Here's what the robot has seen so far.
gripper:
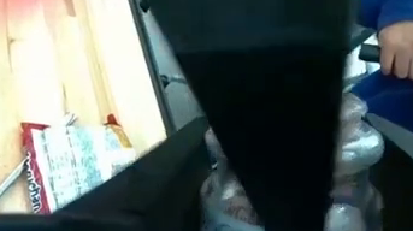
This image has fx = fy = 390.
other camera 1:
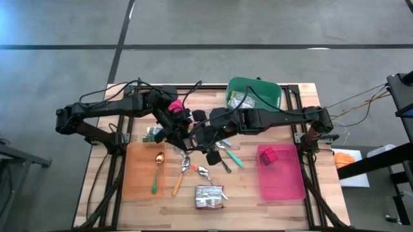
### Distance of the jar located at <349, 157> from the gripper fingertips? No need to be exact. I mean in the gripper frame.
3 cm

